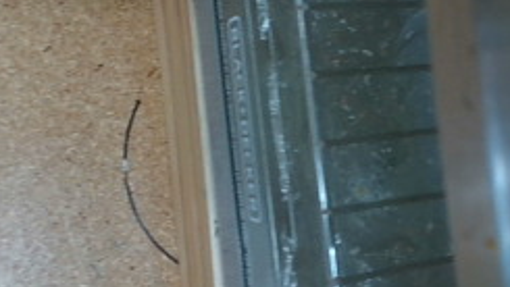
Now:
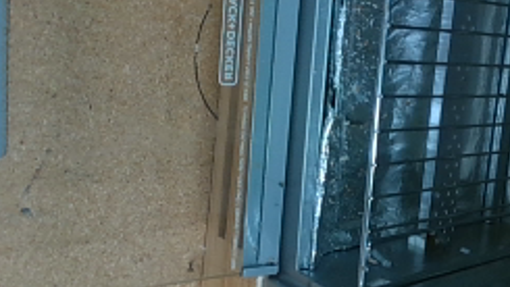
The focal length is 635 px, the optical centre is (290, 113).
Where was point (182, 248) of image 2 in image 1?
out of view
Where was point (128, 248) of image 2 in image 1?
out of view
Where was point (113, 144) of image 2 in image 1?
out of view
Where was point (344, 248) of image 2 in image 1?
out of view
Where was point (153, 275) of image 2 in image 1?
out of view
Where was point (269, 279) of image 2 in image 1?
out of view
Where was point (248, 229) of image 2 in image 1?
out of view
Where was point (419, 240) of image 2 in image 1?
out of view
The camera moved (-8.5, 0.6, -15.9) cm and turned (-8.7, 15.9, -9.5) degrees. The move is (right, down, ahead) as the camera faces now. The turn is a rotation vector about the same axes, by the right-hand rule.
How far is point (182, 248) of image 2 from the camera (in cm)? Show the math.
In image 1: out of view, so can't triangulate
Depth ≈ 42.6 cm
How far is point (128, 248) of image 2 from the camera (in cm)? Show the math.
In image 1: out of view, so can't triangulate
Depth ≈ 40.2 cm
